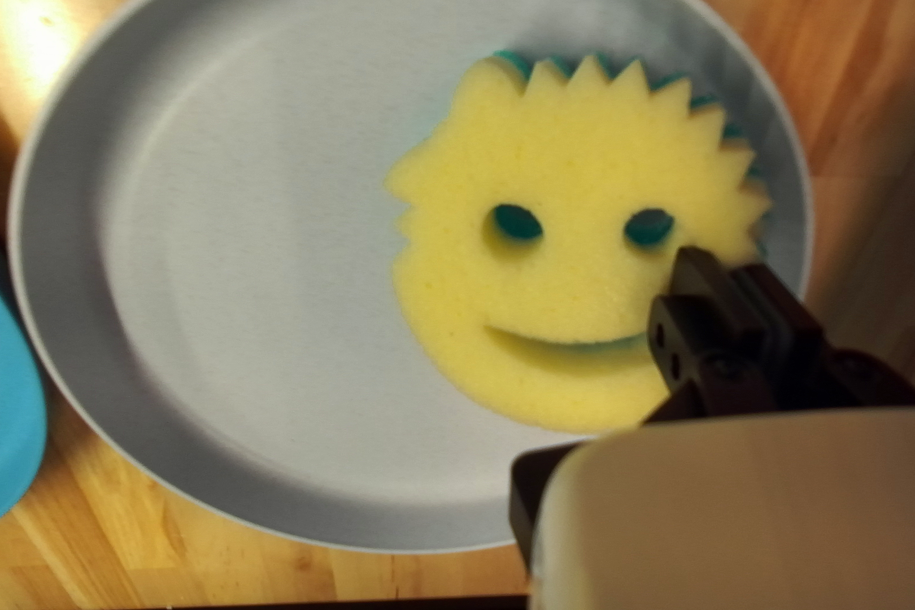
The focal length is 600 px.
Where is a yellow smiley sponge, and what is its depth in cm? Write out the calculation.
Location: (573, 177)
Edges: (460, 389), (653, 88)
Size in the image = √((653 - 460)² + (389 - 88)²) = 358 px
Real size ≈ 9.5 cm
Distance from the camera = focal length · real size / size in the image = 600 · 9.5 / 358 = 15.9 cm
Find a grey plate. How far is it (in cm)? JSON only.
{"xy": [207, 242], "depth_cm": 19.7}
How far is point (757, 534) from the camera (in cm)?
6.4
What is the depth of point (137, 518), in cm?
28.8
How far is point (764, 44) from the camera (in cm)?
17.4
